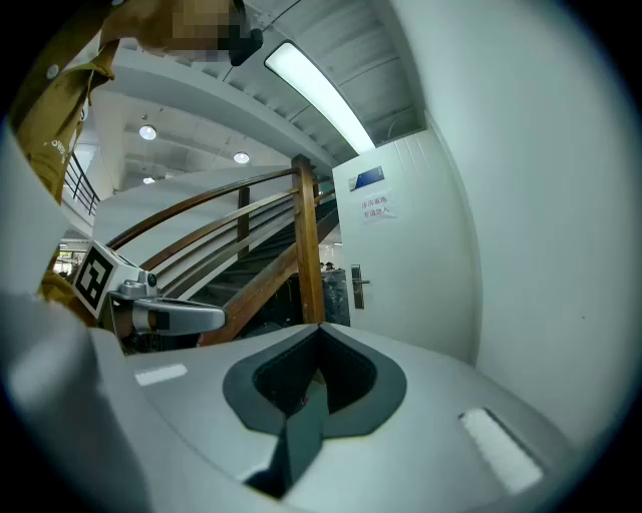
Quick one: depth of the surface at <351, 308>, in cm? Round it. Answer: Close to 114 centimeters.
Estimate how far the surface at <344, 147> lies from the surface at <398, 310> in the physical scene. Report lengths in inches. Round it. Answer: Around 73 inches.
